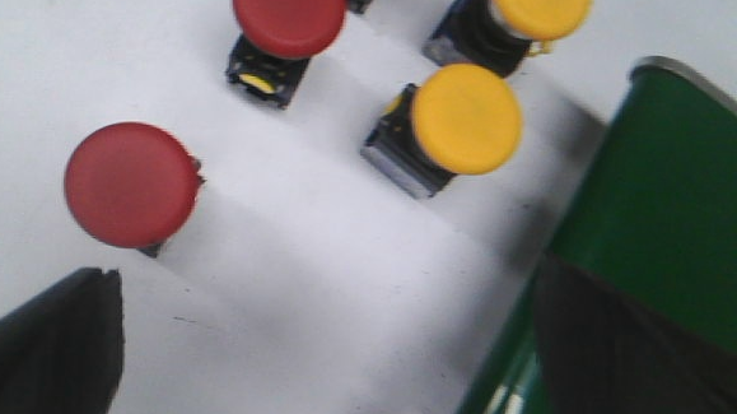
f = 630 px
What's the left/right, up/down, in/out move that gets the jaws onto the red buttons seen at [289, 1]? Report lengths in mm. Return JSON. Use signs: + is left and up and forward.

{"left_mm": 12, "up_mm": 50, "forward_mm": 115}

